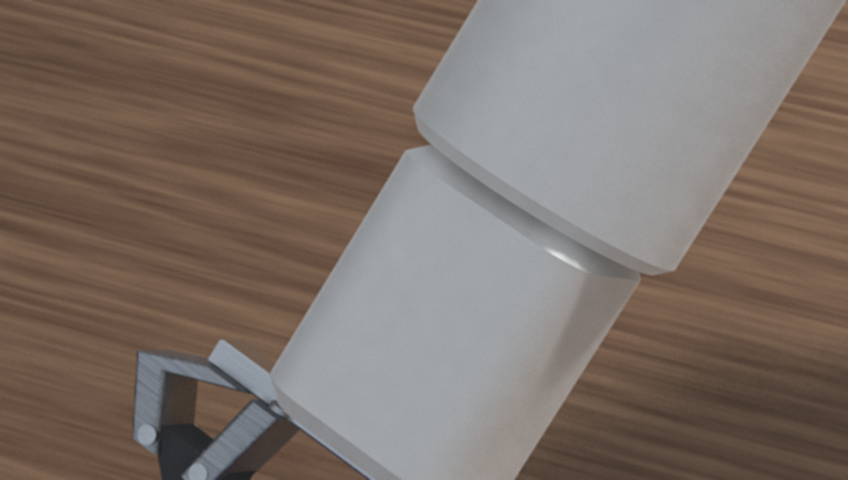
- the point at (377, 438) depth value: 45.1 cm
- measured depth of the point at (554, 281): 44.2 cm
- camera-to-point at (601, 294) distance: 46.1 cm
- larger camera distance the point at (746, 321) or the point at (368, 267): The point at (746, 321)
